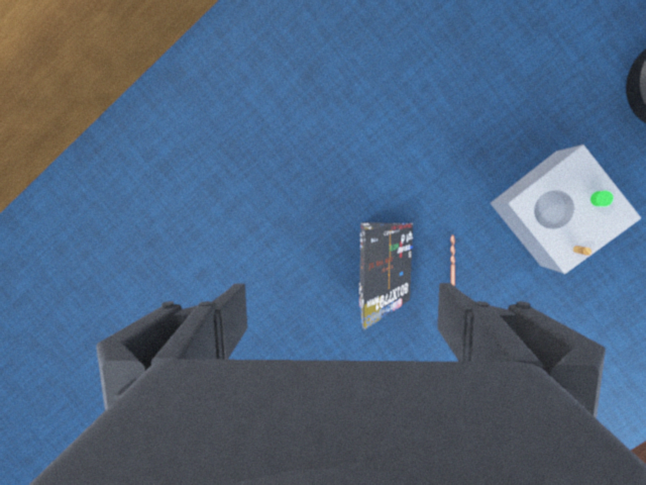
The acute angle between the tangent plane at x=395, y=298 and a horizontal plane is 60 degrees.
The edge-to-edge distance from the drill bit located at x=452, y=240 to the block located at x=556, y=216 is 2.0 inches.
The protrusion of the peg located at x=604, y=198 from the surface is 0.3 inches.
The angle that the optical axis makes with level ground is 82 degrees.
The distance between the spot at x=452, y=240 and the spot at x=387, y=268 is 3.8 inches.
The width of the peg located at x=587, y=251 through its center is 0.3 inches.
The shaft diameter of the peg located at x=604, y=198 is 0.6 inches.
